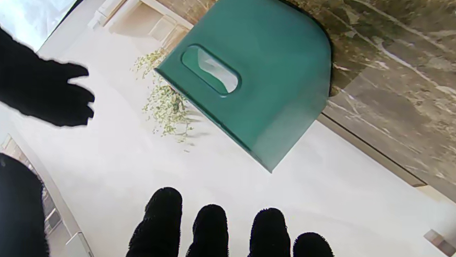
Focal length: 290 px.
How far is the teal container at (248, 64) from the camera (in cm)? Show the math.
Physical size ≈ 14.4 cm
Edges: (213, 121), (305, 15)
Size in the image = sqrt((305 - 213)^2 + (121 - 15)^2) = 140 px
Distance from the camera = focal length * physical size / size in the image = 290 * 14.4 / 140 = 29.8 cm
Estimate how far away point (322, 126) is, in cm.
60.9
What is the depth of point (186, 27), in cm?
78.7
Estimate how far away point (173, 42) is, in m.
0.832
